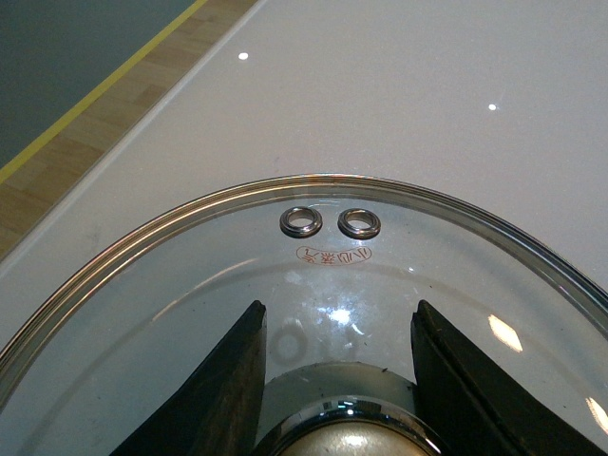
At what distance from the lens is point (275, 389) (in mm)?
87

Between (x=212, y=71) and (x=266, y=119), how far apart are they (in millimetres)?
72

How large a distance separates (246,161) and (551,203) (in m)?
0.171

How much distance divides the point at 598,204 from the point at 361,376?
0.187 m

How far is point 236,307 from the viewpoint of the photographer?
170mm

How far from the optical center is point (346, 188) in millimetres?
173

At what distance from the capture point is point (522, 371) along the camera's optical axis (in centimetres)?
14.6

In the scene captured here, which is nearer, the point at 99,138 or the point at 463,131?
the point at 463,131

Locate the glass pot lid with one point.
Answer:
(332,214)

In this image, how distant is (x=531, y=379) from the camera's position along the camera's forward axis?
5.70 inches

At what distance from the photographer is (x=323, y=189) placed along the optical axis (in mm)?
173

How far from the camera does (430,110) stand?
24.8 centimetres

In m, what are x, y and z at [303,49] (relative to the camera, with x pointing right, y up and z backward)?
(0.000, 0.144, -0.296)

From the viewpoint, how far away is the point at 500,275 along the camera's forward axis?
6.35 inches

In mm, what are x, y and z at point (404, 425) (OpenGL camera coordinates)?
(20, -38, -74)

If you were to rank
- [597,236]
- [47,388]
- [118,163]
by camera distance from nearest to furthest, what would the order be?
1. [47,388]
2. [597,236]
3. [118,163]

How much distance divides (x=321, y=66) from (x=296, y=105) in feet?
0.164

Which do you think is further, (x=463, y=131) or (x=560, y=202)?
(x=463, y=131)
